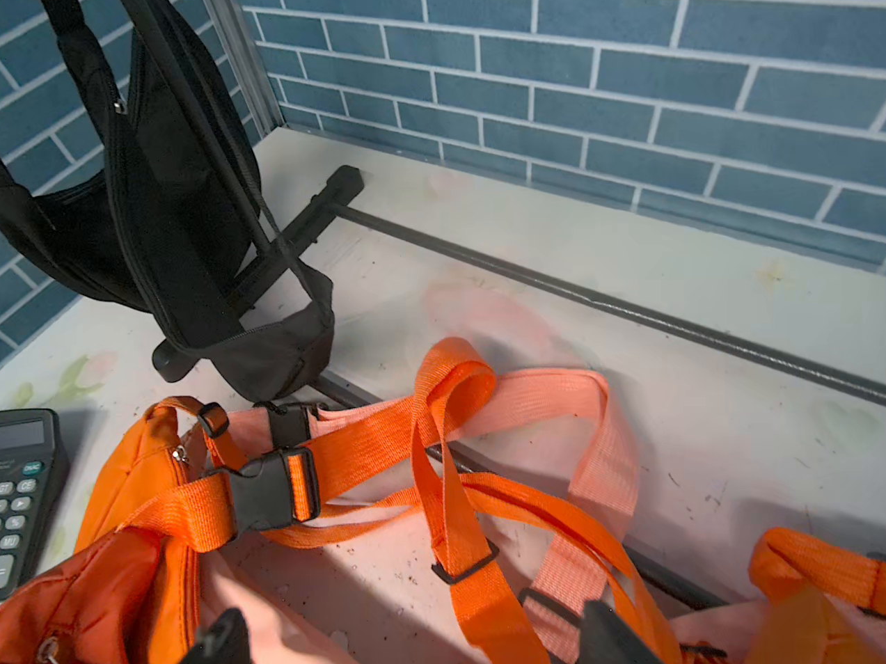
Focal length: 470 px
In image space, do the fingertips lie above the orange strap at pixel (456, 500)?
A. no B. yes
A
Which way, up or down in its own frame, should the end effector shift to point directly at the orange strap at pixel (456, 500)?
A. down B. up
A
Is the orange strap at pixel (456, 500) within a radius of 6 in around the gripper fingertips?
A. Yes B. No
B
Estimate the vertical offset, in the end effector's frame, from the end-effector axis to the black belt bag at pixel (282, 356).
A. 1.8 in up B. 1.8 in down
B
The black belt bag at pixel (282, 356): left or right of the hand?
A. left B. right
A
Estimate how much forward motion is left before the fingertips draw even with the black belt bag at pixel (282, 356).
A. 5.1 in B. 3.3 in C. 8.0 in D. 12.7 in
C
